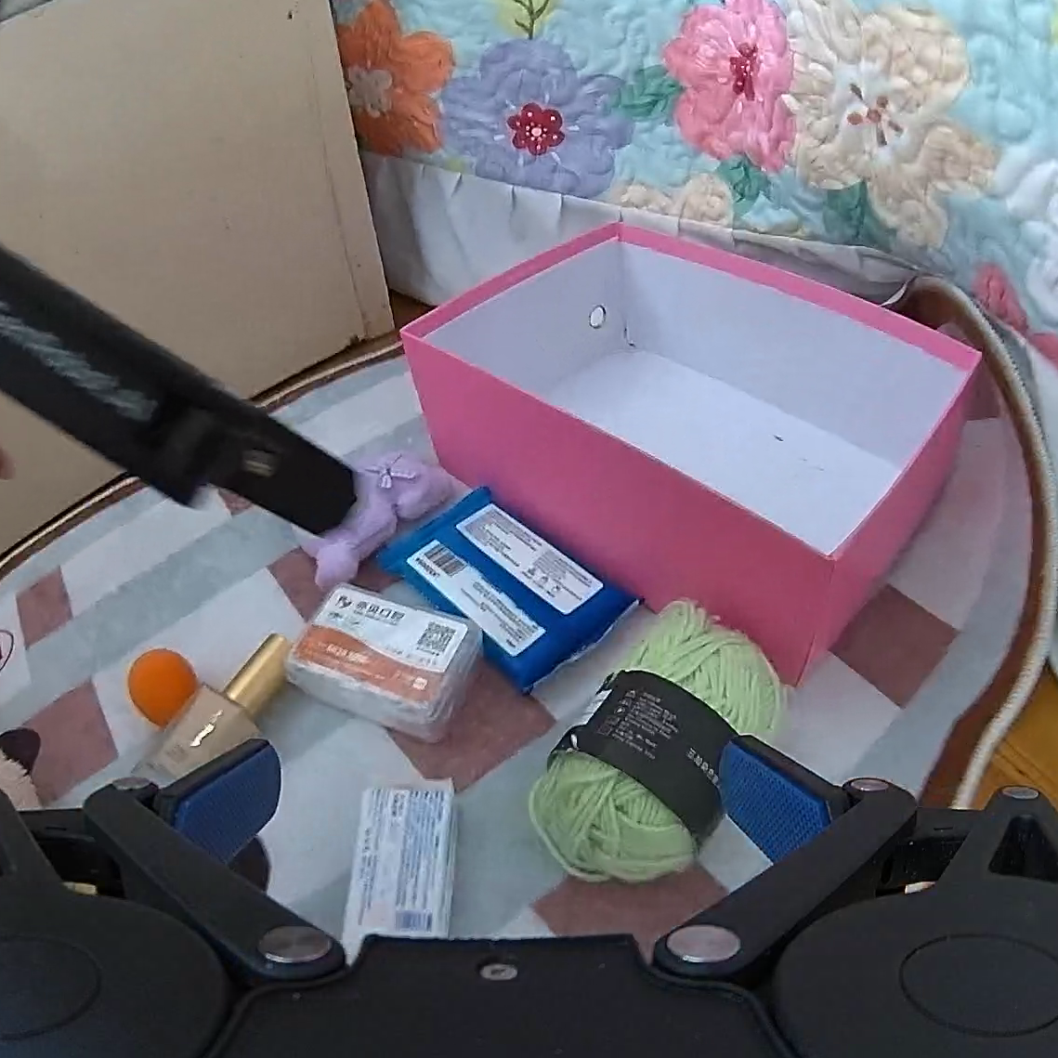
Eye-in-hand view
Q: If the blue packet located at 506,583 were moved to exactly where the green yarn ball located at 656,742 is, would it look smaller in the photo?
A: no
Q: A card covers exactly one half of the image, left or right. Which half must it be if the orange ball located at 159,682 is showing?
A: right
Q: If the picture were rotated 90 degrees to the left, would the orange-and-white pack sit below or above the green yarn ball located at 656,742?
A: below
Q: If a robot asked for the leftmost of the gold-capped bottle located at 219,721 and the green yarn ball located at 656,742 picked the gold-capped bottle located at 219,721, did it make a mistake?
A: no
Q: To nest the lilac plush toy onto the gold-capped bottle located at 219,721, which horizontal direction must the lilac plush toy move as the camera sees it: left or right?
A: left
